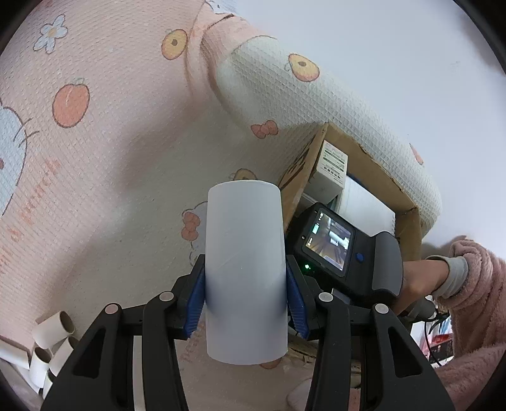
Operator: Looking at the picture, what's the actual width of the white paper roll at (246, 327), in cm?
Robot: about 4.3 cm
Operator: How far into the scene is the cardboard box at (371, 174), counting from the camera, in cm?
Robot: about 27.4 cm
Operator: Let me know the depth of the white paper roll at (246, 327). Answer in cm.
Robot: about 8.4 cm
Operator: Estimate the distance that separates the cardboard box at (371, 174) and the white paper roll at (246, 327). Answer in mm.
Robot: about 302 mm
